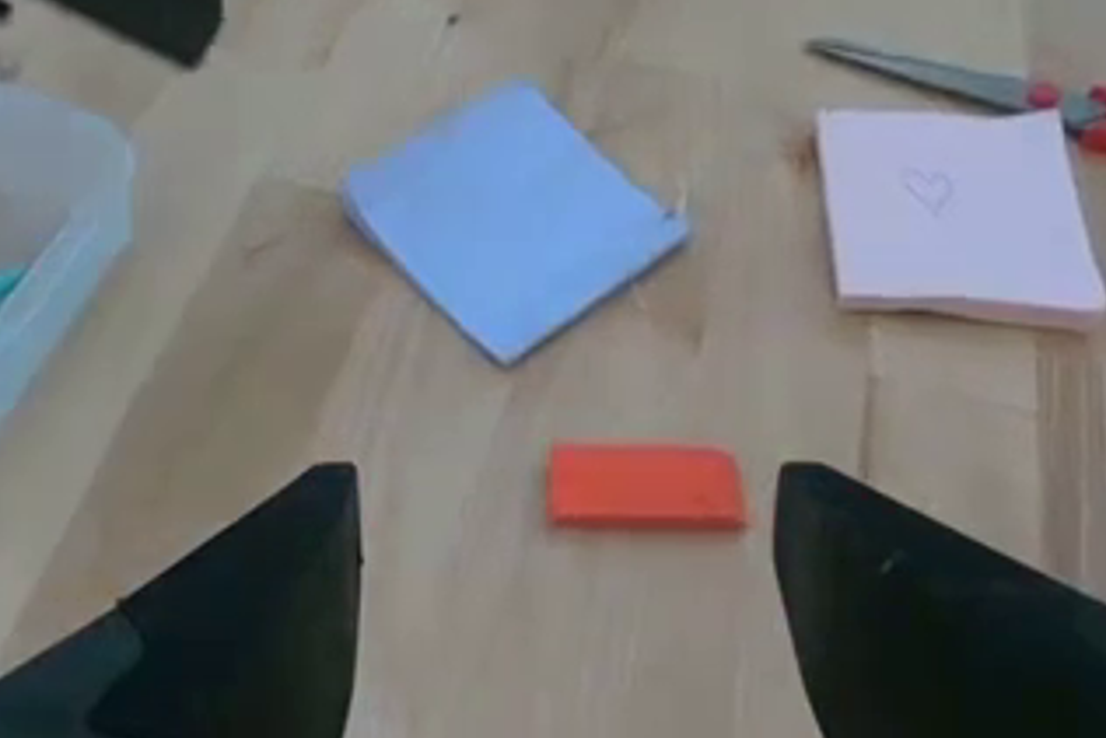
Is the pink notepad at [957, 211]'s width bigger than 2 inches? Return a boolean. true
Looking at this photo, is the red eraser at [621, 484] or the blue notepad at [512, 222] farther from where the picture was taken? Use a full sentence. Of the red eraser at [621, 484] and the blue notepad at [512, 222], the one farther from the camera is the blue notepad.
